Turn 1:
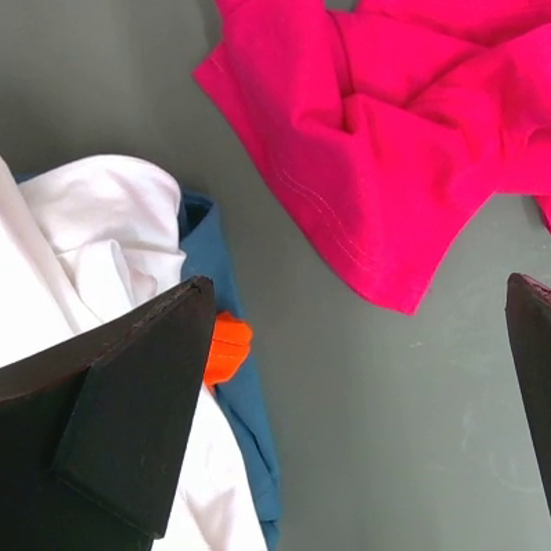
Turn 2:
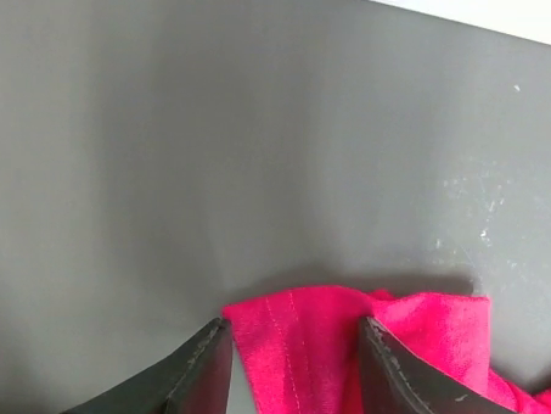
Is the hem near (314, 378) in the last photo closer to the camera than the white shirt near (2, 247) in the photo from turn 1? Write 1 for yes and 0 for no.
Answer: 1
